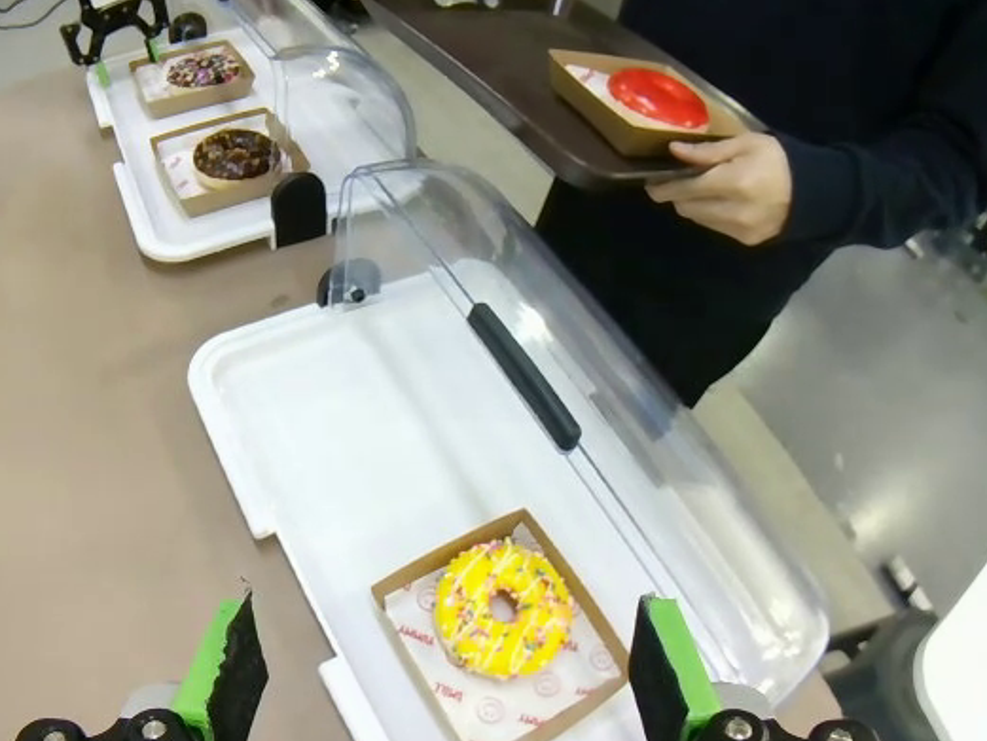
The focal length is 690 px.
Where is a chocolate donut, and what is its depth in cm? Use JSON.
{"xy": [235, 154], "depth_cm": 67.0}
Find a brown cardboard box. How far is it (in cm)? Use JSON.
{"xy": [631, 139], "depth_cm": 39.9}
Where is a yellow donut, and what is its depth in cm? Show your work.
Pixel: (493, 647)
Edges: (440, 580), (564, 641)
Apparent size = √((564 - 440)² + (641 - 580)²) = 138 px
Real size ≈ 9.3 cm
Distance from the camera = focal length · real size / apparent size = 690 · 9.3 / 138 = 46.5 cm
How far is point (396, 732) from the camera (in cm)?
40.7
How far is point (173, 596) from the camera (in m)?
0.448
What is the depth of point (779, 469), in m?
1.687
